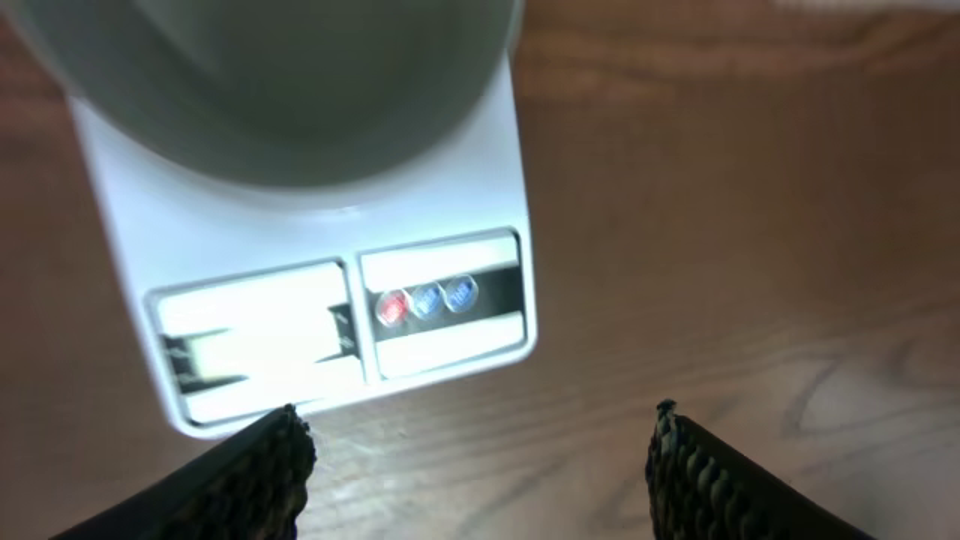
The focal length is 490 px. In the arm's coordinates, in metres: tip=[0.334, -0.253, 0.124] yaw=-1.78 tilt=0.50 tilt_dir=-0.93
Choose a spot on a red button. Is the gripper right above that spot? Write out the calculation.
Red button: at (392, 305)
Spot straight below the gripper: (387, 330)
Gap right in the image: about 0.002 m
Gap up in the image: about 0.011 m
Image right, in the arm's axes = (cos(yaw), sin(yaw)) = (cos(-1.78), sin(-1.78)) = (-0.208, -0.978)
Image up, in the arm's axes = (-sin(yaw), cos(yaw)) = (0.978, -0.208)
Move = gap right * image right + gap up * image up = 0.002 * (-0.208, -0.978) + 0.011 * (0.978, -0.208) = (0.010, -0.004) m
Goal = tip + move = (0.334, -0.253) + (0.010, -0.004) = (0.344, -0.257) m
Length of the move = sqrt(0.010^2 + (-0.004)^2) = 0.011 m
Lined up (within 0.02 m)? 0.011 < 0.02, so yes
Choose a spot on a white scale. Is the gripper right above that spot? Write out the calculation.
White scale: at (327, 297)
Spot straight below the gripper: (387, 330)
Gap right in the image: about -0.024 m
Gap up in the image: about 0.015 m
Image right, in the arm's axes = (cos(yaw), sin(yaw)) = (cos(-1.78), sin(-1.78)) = (-0.208, -0.978)
Image up, in the arm's axes = (-sin(yaw), cos(yaw)) = (0.978, -0.208)
Move = gap right * image right + gap up * image up = -0.024 * (-0.208, -0.978) + 0.015 * (0.978, -0.208) = (0.020, 0.020) m
Goal = tip + move = (0.334, -0.253) + (0.020, 0.020) = (0.354, -0.233) m
Length of the move = sqrt(0.020^2 + 0.020^2) = 0.028 m
Lined up (within 0.02 m)? 0.028 >= 0.02, so no
